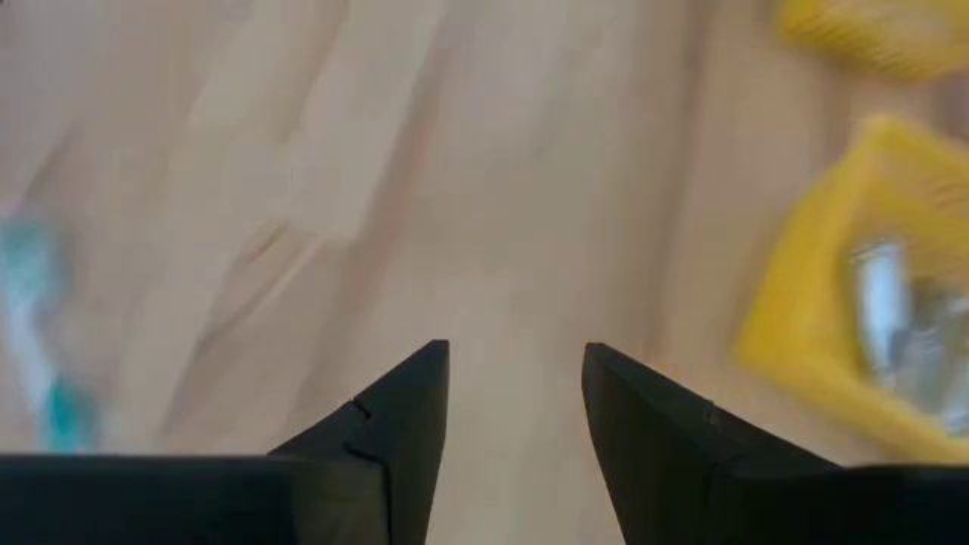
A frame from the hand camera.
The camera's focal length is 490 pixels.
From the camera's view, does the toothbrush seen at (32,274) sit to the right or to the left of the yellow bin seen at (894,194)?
left
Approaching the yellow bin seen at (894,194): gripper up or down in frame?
up
